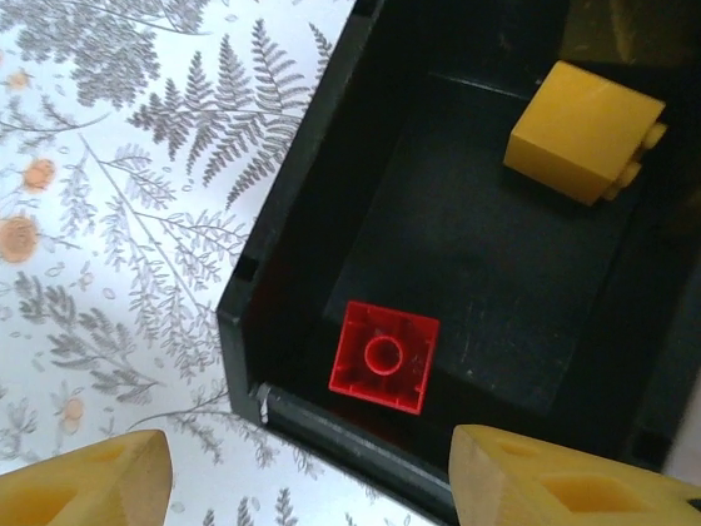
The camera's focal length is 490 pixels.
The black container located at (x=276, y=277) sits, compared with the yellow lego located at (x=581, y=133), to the left in the photo.
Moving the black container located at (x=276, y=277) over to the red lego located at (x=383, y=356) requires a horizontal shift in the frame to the right.
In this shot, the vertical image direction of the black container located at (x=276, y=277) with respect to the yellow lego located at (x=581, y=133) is down.
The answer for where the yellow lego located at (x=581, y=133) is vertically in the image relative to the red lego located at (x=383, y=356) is up.
